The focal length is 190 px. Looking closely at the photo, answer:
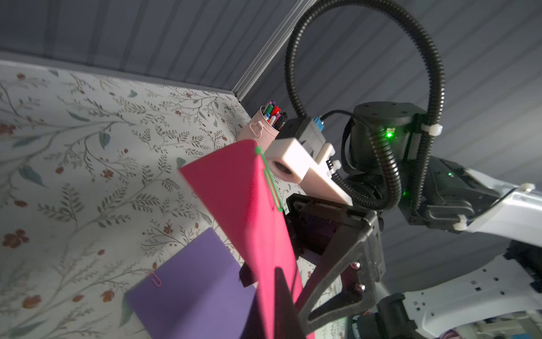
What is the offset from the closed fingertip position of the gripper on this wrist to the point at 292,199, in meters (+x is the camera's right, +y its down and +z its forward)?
(0.025, -0.018, 0.120)

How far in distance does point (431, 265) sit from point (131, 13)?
1.028 metres

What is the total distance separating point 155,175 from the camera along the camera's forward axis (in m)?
0.328

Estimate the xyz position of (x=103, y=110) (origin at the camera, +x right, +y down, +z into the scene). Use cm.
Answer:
(-28.7, -9.4, 32.5)

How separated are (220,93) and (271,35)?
0.851 ft

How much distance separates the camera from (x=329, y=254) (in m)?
0.140

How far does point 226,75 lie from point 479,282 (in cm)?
80.2

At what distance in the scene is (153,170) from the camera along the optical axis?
0.330 meters

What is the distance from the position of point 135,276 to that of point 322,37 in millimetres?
740

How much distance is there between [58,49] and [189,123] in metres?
0.234

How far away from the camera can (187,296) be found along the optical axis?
263 mm

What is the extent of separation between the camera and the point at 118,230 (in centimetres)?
24.9

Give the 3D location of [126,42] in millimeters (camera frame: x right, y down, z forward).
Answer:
(-295, -243, 389)

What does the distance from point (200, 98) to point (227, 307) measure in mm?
491

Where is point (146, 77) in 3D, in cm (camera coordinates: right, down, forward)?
(-30.0, -20.6, 45.9)

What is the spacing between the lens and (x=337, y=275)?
0.133 metres

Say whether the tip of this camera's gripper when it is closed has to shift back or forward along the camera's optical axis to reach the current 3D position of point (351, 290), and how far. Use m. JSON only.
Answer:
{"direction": "forward", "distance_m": 0.056}

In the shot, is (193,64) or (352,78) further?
(352,78)

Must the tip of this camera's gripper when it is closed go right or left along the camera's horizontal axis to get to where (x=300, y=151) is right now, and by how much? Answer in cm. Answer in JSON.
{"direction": "right", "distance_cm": 2.1}

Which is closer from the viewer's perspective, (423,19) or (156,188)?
(156,188)

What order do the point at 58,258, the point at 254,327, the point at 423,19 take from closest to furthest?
the point at 254,327
the point at 58,258
the point at 423,19

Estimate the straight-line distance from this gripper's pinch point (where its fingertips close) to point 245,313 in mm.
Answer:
272

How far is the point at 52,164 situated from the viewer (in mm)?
239

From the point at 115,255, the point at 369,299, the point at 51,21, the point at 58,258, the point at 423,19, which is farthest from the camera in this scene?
the point at 423,19

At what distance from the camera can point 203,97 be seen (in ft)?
1.856

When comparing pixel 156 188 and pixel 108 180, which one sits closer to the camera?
pixel 108 180

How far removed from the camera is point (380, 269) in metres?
0.154
